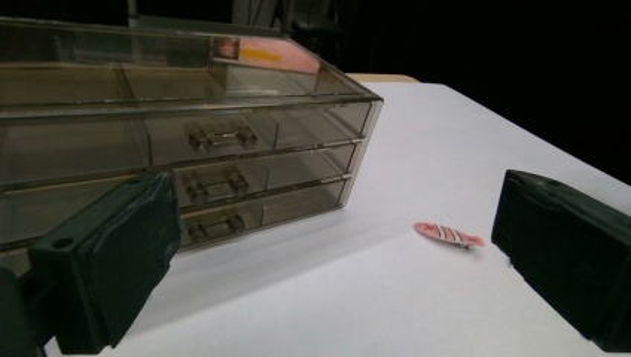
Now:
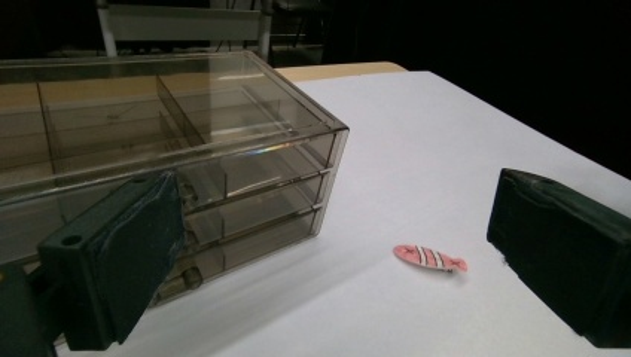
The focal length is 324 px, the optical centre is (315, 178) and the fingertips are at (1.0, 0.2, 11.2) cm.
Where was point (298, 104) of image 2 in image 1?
[331, 77]
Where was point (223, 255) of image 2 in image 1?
[262, 210]
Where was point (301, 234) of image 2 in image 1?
[329, 203]
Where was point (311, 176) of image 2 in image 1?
[342, 143]
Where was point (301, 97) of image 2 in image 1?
[334, 72]
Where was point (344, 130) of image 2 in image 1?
[379, 100]
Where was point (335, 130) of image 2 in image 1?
[371, 99]
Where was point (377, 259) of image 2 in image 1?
[399, 231]
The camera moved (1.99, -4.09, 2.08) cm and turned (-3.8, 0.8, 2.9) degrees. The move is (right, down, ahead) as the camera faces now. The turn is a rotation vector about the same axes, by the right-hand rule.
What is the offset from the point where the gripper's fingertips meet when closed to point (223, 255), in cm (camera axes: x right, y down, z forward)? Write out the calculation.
Match in image 1: (262, 210)
Lens distortion: small
With the camera's turn undone = (262, 210) rotated by (3.8, -0.8, -2.9) degrees = (259, 191)
Parallax in y = 191 − 255 = -64 px
Pixels from centre = 191 − 178 = 13 px
Depth = (focal length × move down − pixels from centre × move ahead) ÷ parallax = (324 × (-4.09) − 13 × 2.08) ÷ (-64) = (-1325.16 − 27.04) ÷ (-64) = -1352.2 ÷ (-64) = 21.1 cm
Right of the camera = (x − centre x) × depth ÷ focal length = (223 − 315) × 21.1 ÷ 324 = -6.0 cm
Down from the camera = (y − centre y) × depth ÷ focal length = (255 − 178) × 21.1 ÷ 324 = 5.0 cm
From the fingertips = (right, down, depth) − fingertips = (-6.0, 5.0, 21.1) − (1.0, 0.2, 11.2) = (-7.0, 4.8, 9.9) cm
Between the fingers? no
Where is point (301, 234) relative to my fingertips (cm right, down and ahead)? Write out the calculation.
Match in image 1: (329, 203)
Lens distortion: small
With the camera's turn undone = (329, 203) rotated by (3.8, -0.8, -2.9) degrees = (325, 181)
Parallax in y = 181 − 234 = -53 px
Pixels from centre = 181 − 178 = 3 px
Depth = (focal length × move down − pixels from centre × move ahead) ÷ parallax = (324 × (-4.09) − 3 × 2.08) ÷ (-53) = (-1325.16 − 6.24) ÷ (-53) = -1331.4 ÷ (-53) = 25.1 cm
Right of the camera = (x − centre x) × depth ÷ focal length = (301 − 315) × 25.1 ÷ 324 = -1.1 cm
Down from the camera = (y − centre y) × depth ÷ focal length = (234 − 178) × 25.1 ÷ 324 = 4.3 cm
From the fingertips = (right, down, depth) − fingertips = (-1.1, 4.3, 25.1) − (1.0, 0.2, 11.2) = (-2.1, 4.1, 13.9) cm
Between the fingers? no
